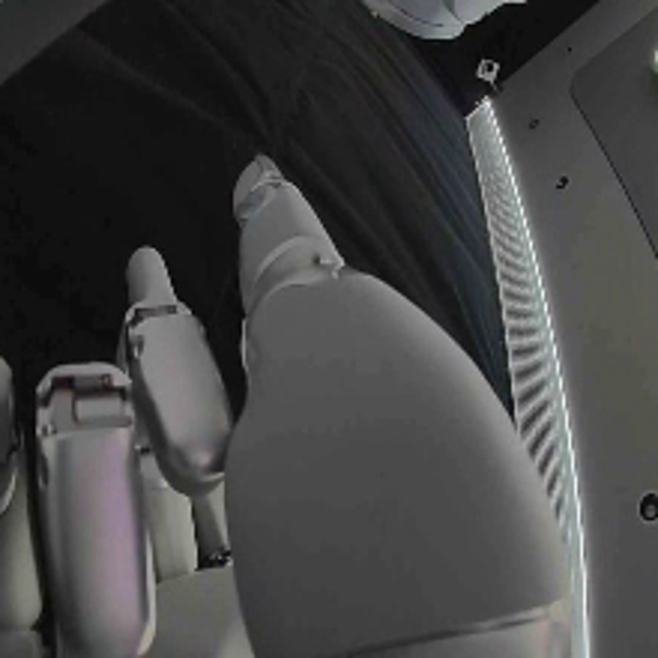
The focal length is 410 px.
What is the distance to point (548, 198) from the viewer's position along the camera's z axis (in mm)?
2186

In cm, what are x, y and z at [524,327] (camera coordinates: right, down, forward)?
(94.9, -0.6, 185.8)

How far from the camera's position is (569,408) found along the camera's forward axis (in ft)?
5.138

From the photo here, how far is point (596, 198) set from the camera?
1.924 m

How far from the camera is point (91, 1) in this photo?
0.933ft

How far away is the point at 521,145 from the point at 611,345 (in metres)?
1.492

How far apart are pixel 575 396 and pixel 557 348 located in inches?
9.20

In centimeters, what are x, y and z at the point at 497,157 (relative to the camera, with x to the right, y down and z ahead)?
(119.0, -93.6, 261.8)

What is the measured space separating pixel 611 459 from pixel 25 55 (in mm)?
1821

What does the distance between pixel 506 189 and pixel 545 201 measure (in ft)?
0.980

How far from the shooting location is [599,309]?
165.8 cm

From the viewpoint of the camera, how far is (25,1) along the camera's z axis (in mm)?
187

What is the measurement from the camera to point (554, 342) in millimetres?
1767

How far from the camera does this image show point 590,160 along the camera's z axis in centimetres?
205.7

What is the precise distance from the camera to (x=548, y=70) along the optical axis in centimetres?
270.2

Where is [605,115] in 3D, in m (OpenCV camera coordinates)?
(1.749, -1.031, 2.102)
